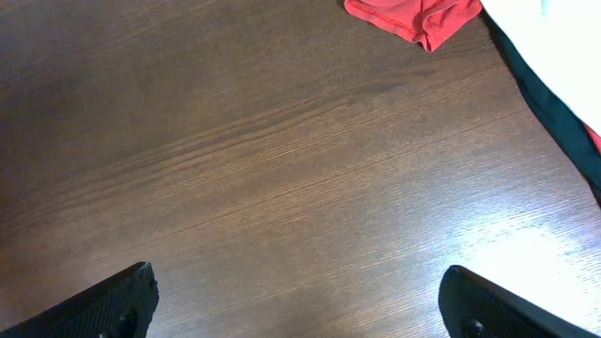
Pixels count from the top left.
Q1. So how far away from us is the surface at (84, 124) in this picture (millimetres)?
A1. 382 millimeters

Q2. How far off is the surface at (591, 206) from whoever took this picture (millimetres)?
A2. 330 millimeters

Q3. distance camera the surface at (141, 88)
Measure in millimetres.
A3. 378 millimeters

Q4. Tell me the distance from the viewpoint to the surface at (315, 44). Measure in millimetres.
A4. 362 millimeters

